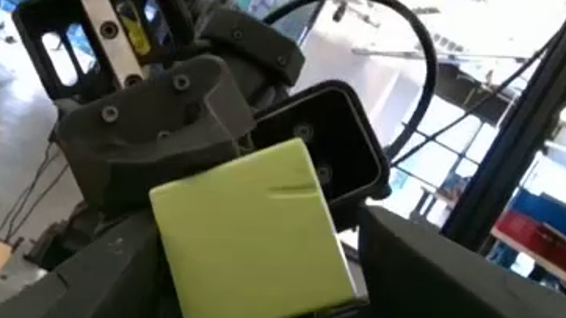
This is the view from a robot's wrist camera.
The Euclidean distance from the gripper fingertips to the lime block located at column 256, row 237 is 0.012 metres.
